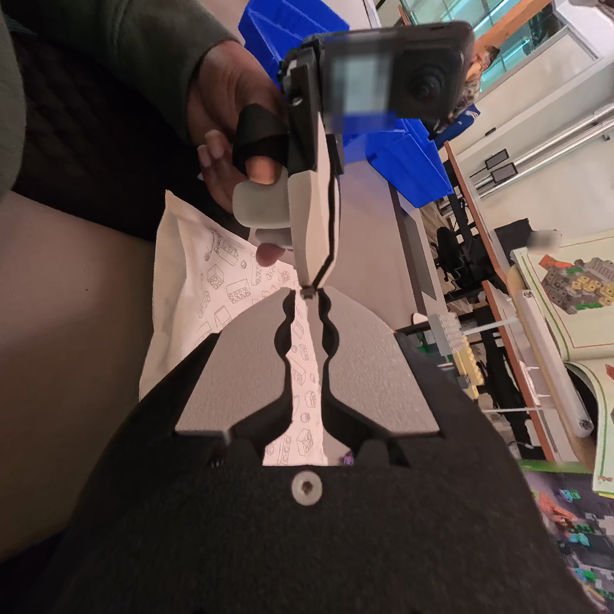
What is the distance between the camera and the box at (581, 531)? approx. 14.8 in
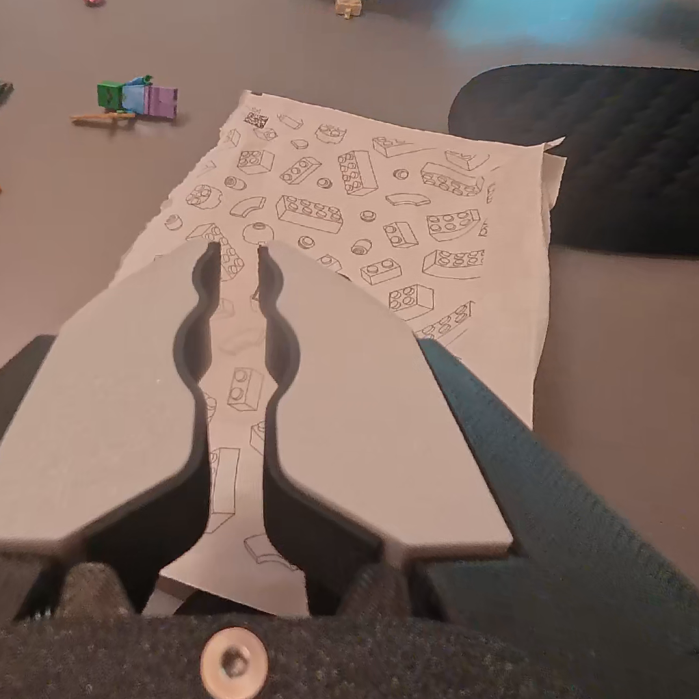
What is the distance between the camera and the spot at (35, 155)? approx. 9.7 in
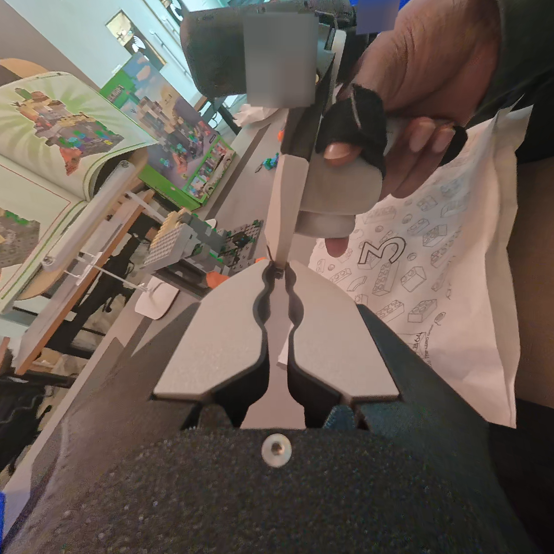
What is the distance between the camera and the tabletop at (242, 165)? approx. 23.2 in
